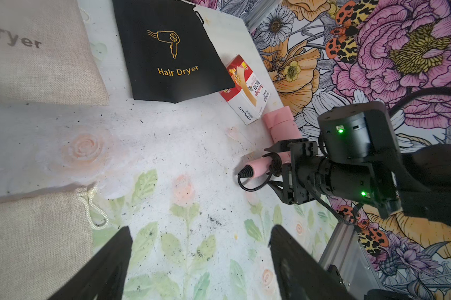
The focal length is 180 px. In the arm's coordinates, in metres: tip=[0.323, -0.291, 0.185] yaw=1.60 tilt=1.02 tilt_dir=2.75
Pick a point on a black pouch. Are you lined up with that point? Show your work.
Black pouch: pixel (176, 69)
Spot straight below the gripper: (128, 228)
Offset right in the image ≈ 0.050 m
Offset up in the image ≈ 0.279 m
Image right, in the arm's axes = (cos(yaw), sin(yaw)) = (cos(1.60), sin(1.60)) = (-0.029, 1.000)
Image up, in the arm's axes = (-sin(yaw), cos(yaw)) = (-1.000, -0.029)
Move = offset right · image right + offset up · image up = 0.050 · (-0.029, 1.000) + 0.279 · (-1.000, -0.029) = (-0.280, 0.042) m
Target = tip + move = (0.323, -0.291) + (-0.280, 0.042) = (0.043, -0.249) m
Distance to move = √((-0.280)² + 0.042²) = 0.283 m
Lined up (within 0.02 m)? 0.283 ≥ 0.02, so no
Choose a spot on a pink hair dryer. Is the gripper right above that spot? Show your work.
Pink hair dryer: pixel (279, 119)
Spot straight below the gripper: (128, 228)
Offset right in the image ≈ 0.337 m
Offset up in the image ≈ 0.238 m
Image right, in the arm's axes = (cos(yaw), sin(yaw)) = (cos(1.60), sin(1.60)) = (-0.029, 1.000)
Image up, in the arm's axes = (-sin(yaw), cos(yaw)) = (-1.000, -0.029)
Move = offset right · image right + offset up · image up = 0.337 · (-0.029, 1.000) + 0.238 · (-1.000, -0.029) = (-0.248, 0.330) m
Target = tip + move = (0.323, -0.291) + (-0.248, 0.330) = (0.075, 0.039) m
Distance to move = √((-0.248)² + 0.330²) = 0.413 m
Lined up (within 0.02 m)? 0.413 ≥ 0.02, so no
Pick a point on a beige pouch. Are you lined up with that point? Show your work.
Beige pouch: pixel (24, 57)
Spot straight below the gripper: (128, 228)
Offset right in the image ≈ -0.136 m
Offset up in the image ≈ 0.148 m
Image right, in the arm's axes = (cos(yaw), sin(yaw)) = (cos(1.60), sin(1.60)) = (-0.029, 1.000)
Image up, in the arm's axes = (-sin(yaw), cos(yaw)) = (-1.000, -0.029)
Move = offset right · image right + offset up · image up = -0.136 · (-0.029, 1.000) + 0.148 · (-1.000, -0.029) = (-0.144, -0.140) m
Target = tip + move = (0.323, -0.291) + (-0.144, -0.140) = (0.179, -0.431) m
Distance to move = √((-0.144)² + (-0.140)²) = 0.201 m
Lined up (within 0.02 m)? 0.201 ≥ 0.02, so no
